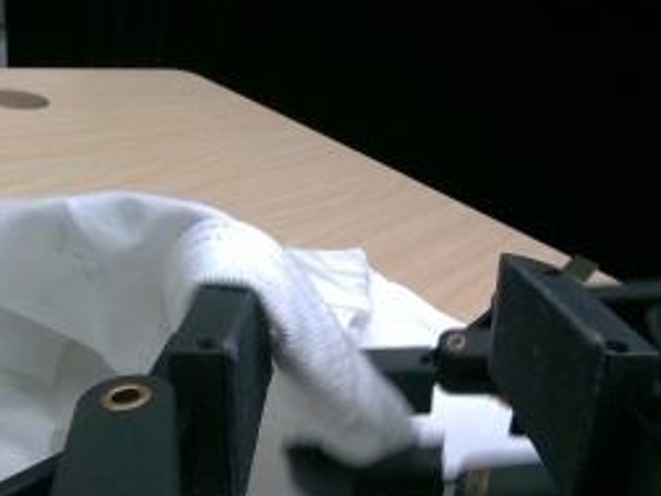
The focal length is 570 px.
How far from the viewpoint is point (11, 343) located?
0.190 meters

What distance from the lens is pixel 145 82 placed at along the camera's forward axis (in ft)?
2.044

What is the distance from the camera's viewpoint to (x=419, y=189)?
0.537 meters

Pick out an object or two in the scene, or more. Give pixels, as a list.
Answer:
- cloth (173,288)

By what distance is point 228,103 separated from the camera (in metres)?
0.629

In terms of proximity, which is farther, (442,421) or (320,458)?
(442,421)

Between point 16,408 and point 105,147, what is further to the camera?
point 105,147

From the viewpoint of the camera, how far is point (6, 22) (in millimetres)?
1918

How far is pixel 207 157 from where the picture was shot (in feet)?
1.553

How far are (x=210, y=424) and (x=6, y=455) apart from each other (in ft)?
0.463

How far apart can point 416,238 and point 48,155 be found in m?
0.274

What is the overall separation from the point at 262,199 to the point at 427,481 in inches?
12.89

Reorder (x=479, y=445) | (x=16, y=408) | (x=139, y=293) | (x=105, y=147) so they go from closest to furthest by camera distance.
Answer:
(x=139, y=293)
(x=16, y=408)
(x=479, y=445)
(x=105, y=147)

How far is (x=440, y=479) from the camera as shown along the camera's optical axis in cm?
11.9

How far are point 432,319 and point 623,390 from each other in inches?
10.47

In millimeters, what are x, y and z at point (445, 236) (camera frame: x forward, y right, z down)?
(451, 92, -9)

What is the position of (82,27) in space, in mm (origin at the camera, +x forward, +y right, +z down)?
(2071, -905, -804)

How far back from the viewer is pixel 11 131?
1.374ft
